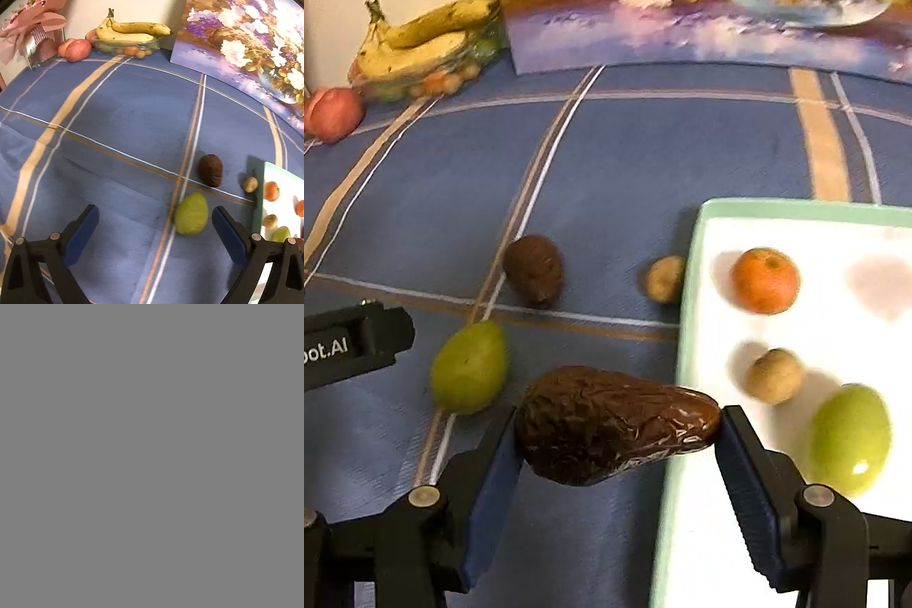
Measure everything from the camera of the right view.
* **the large wrinkled brown date at column 615, row 426 est. width:** 2.9 centimeters
* **more distant: the large wrinkled brown date at column 615, row 426 or the small tan fruit at column 664, row 278:** the small tan fruit
* **the large wrinkled brown date at column 615, row 426 length estimate:** 5.1 centimeters
* **farther of the green fruit at column 469, row 367 and the brown fruit at column 535, row 269:** the brown fruit
